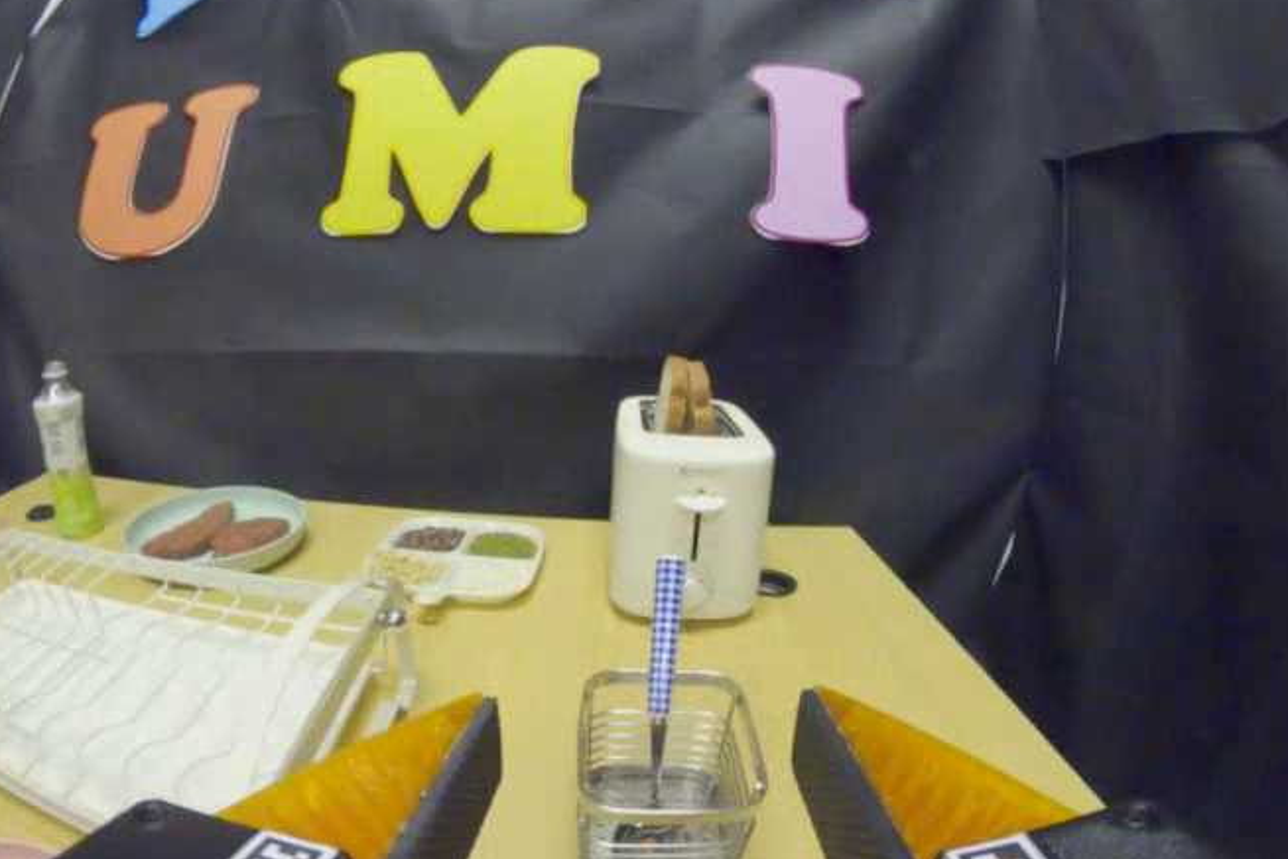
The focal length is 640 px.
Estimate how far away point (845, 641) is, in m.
0.486
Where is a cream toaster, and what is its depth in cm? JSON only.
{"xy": [688, 515], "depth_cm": 46.9}
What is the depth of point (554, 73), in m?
0.667
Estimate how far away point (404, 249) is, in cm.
70.8
